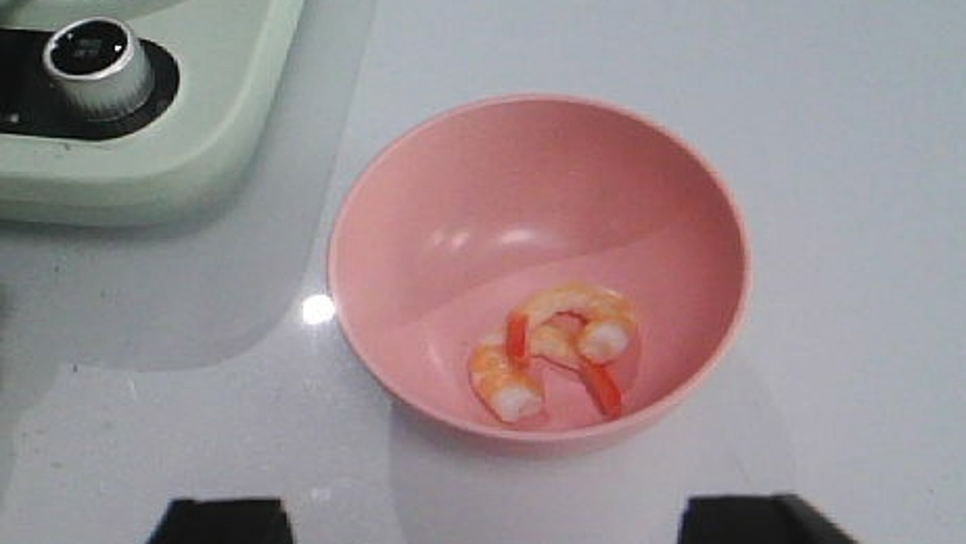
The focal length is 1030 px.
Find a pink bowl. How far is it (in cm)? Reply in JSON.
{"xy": [507, 197], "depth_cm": 37.5}
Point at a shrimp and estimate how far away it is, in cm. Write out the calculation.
Location: (507, 390)
Edges: (474, 349), (531, 416)
Apparent size = √((531 - 474)² + (416 - 349)²) = 88 px
Physical size ≈ 3.1 cm
Distance = focal length × physical size / apparent size = 1030 × 3.1 / 88 = 36.3 cm
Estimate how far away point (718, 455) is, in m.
0.350
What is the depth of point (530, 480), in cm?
34.9
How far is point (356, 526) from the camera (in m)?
0.343
